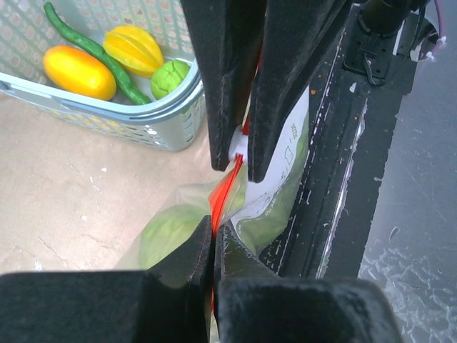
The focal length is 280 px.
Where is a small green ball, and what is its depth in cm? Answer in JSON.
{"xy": [170, 77], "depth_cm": 35.4}
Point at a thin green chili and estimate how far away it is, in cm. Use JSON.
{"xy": [93, 50], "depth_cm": 39.8}
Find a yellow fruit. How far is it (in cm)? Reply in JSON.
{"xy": [133, 48], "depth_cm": 38.7}
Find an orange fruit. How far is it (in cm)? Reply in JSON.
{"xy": [78, 71], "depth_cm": 36.1}
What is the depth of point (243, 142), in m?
0.110
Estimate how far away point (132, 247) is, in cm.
36.6
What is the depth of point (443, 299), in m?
0.354
